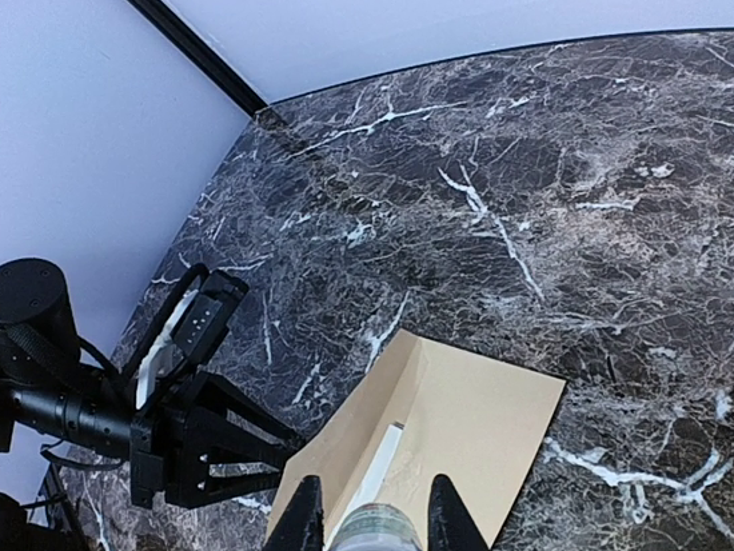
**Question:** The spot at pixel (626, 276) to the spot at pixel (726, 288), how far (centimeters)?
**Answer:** The segment joining the spot at pixel (626, 276) and the spot at pixel (726, 288) has a length of 6.4 cm.

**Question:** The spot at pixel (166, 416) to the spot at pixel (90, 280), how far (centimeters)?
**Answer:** The segment joining the spot at pixel (166, 416) and the spot at pixel (90, 280) has a length of 50.5 cm.

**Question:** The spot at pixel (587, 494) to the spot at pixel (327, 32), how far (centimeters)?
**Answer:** The segment joining the spot at pixel (587, 494) and the spot at pixel (327, 32) has a length of 59.6 cm.

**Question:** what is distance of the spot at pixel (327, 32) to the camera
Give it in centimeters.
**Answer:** Seen from the camera, the spot at pixel (327, 32) lies at a depth of 56.1 cm.

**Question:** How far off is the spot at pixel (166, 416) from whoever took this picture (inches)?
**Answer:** The camera sees the spot at pixel (166, 416) at a depth of 9.4 in.

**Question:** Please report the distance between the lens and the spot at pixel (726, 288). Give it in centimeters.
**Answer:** In this image, the depth of the spot at pixel (726, 288) is roughly 20.5 cm.

